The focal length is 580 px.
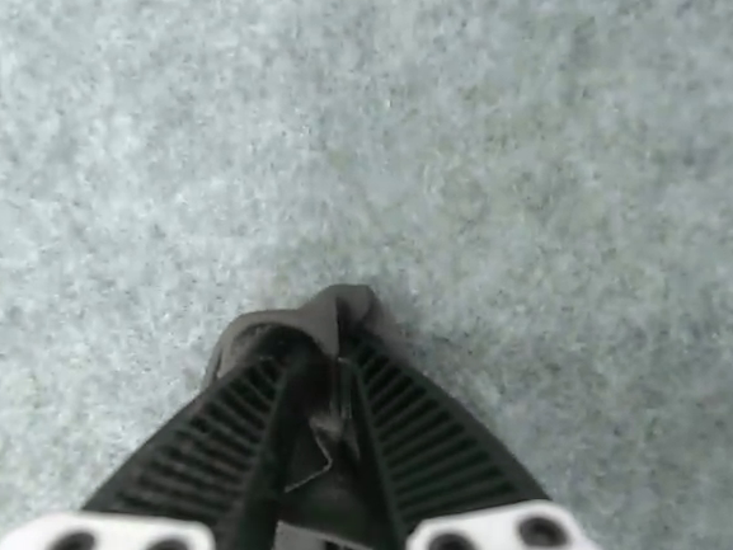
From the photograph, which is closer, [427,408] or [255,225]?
[427,408]

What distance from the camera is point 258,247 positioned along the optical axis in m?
0.13

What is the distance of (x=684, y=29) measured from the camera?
0.11m

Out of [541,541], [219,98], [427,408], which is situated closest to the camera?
[541,541]

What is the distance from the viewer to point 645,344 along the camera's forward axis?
4.50 inches

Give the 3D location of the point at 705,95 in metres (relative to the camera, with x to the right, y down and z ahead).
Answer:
(0.063, -0.033, 0.108)

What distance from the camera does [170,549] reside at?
74 mm

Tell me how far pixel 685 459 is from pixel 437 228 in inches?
2.63

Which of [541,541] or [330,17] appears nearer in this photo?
[541,541]

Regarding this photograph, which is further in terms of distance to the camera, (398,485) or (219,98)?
(219,98)

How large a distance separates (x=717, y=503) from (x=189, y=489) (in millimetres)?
100

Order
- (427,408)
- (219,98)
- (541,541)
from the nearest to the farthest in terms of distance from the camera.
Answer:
(541,541) → (427,408) → (219,98)

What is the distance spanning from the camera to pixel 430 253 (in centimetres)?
12.0

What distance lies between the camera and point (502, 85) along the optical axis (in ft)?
0.38

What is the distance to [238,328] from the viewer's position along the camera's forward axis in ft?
0.42

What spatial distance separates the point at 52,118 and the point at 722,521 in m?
0.17

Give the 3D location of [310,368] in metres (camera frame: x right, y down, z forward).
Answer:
(-0.011, 0.019, 0.117)

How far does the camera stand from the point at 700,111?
108 millimetres

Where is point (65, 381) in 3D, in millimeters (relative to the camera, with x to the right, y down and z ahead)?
(-73, 26, 141)

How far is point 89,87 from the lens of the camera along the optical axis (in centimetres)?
13.2

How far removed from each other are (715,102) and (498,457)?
0.08 metres

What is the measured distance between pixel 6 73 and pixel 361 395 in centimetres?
11.3

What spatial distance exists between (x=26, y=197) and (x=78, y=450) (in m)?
0.06
